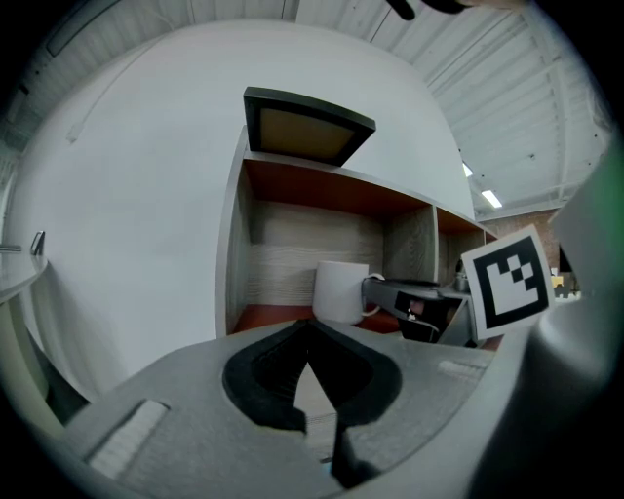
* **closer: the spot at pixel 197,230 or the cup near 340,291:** cup near 340,291
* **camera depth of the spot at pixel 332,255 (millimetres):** 299
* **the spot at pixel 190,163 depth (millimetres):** 239
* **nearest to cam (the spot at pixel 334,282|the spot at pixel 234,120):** spot at pixel 334,282
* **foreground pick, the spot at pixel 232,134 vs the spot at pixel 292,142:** spot at pixel 292,142
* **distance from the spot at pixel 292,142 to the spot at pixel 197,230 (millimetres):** 239
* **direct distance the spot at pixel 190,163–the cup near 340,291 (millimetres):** 390
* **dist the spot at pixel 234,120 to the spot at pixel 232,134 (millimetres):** 51
